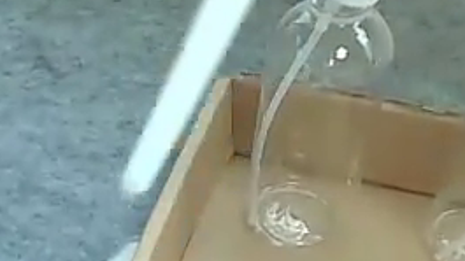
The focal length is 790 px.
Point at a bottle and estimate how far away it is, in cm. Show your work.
Pixel: (332, 44)
Edge pixels: (280, 27), (392, 58)
Size in the image = sqrt((392 - 280)^2 + (58 - 27)^2) = 116 px
Actual size ≈ 3.7 cm
Distance = focal length * actual size / size in the image = 790 * 3.7 / 116 = 25.2 cm
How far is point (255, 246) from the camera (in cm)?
31.3
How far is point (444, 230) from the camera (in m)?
0.311
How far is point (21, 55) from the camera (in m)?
0.408
